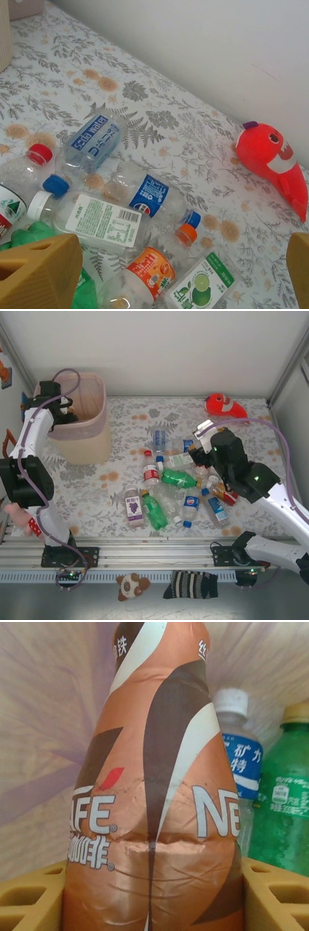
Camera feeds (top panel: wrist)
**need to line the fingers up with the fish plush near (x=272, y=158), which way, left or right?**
From what I can see, right.

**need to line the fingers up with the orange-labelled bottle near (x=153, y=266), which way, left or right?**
From what I can see, left.

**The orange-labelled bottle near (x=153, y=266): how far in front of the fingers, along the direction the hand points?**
15.7 centimeters forward.

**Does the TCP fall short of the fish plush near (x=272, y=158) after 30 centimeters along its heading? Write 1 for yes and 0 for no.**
1

